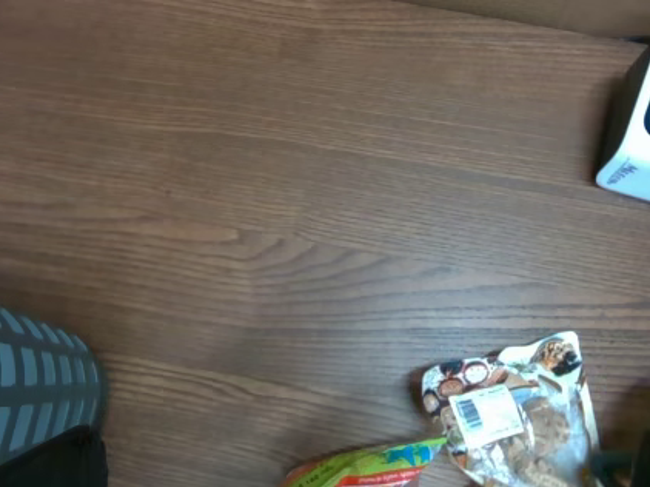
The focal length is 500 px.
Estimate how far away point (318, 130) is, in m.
0.463
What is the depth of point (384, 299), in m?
0.434
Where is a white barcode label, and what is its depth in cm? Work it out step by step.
Position in the image: (485, 409)
Endpoints: (458, 424), (517, 405)
Span in pixels = √((517 - 458)² + (424 - 405)²) = 62 px
Physical span ≈ 5.1 cm
Distance = focal length · physical span / span in pixels = 500 · 5.1 / 62 = 41.1 cm
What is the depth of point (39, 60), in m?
0.469
